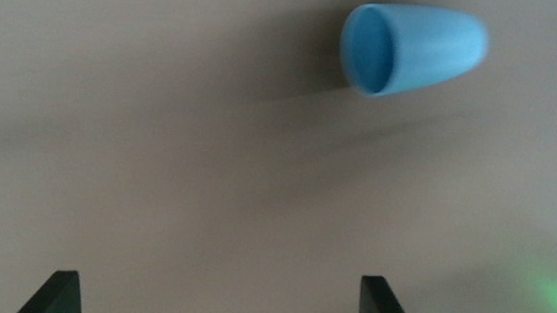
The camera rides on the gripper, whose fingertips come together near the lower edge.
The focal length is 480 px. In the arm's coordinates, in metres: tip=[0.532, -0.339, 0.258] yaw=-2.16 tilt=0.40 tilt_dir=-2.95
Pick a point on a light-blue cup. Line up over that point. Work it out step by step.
Light-blue cup: at (398, 48)
Spot straight below the gripper: (150, 93)
Offset right in the image ≈ 0.177 m
Offset up in the image ≈ 0.039 m
Image right, in the arm's axes = (cos(yaw), sin(yaw)) = (cos(-2.16), sin(-2.16)) = (-0.556, -0.831)
Image up, in the arm's axes = (-sin(yaw), cos(yaw)) = (0.831, -0.556)
Move = offset right · image right + offset up · image up = 0.177 · (-0.556, -0.831) + 0.039 · (0.831, -0.556) = (-0.066, -0.169) m
New position = tip + move = (0.532, -0.339) + (-0.066, -0.169) = (0.466, -0.508) m
Length of the move = √((-0.066)² + (-0.169)²) = 0.181 m
Lined up before moving (within 0.02 m)? 0.181 ≥ 0.02, so no
